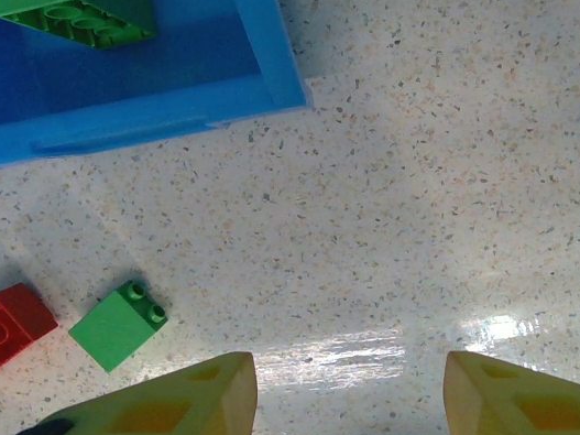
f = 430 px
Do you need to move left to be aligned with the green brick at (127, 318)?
Yes.

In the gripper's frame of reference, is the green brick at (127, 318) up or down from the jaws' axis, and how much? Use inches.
3 in down.

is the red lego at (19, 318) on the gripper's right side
No.

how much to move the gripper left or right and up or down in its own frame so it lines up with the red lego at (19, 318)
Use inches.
7 in left, 3 in down.

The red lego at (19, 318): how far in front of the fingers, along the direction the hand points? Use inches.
~4 in.

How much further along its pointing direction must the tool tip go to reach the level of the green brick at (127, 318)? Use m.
~0.11 m.

